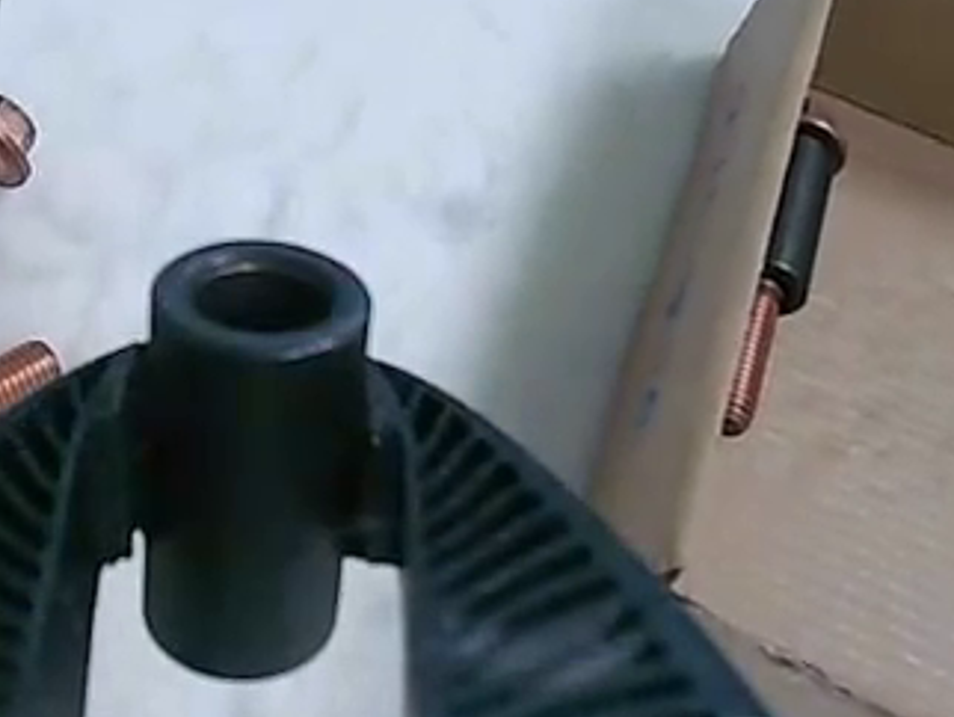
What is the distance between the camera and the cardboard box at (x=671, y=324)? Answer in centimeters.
24.0 cm

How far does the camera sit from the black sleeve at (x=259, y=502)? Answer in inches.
4.8 in

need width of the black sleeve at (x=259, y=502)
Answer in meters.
0.023 m

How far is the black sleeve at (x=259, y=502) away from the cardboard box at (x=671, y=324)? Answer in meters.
0.138 m

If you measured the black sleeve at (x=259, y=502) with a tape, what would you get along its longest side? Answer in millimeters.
43 mm

